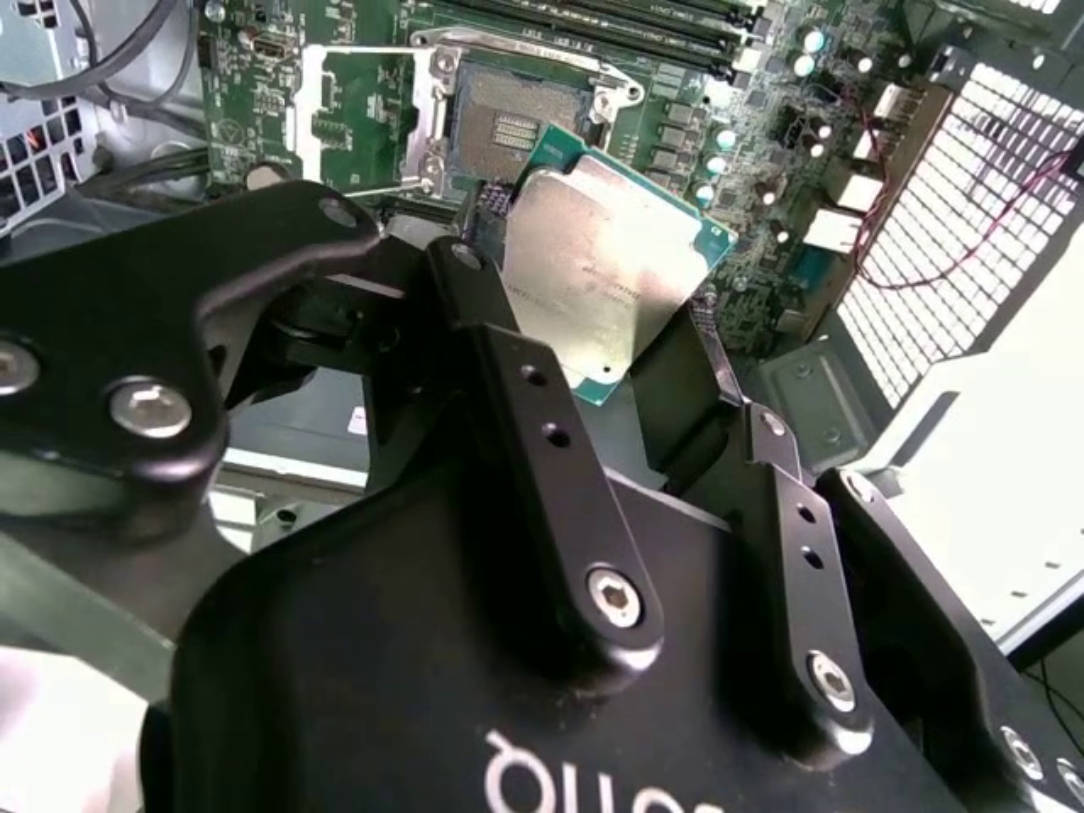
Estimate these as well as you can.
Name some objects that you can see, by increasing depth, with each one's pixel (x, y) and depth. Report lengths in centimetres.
red wire: [1054, 165]; 19.2 cm
black cable: [75, 87]; 23.5 cm
green motherboard: [739, 110]; 29.6 cm
black cable: [136, 105]; 31.7 cm
black cable: [195, 129]; 32.4 cm

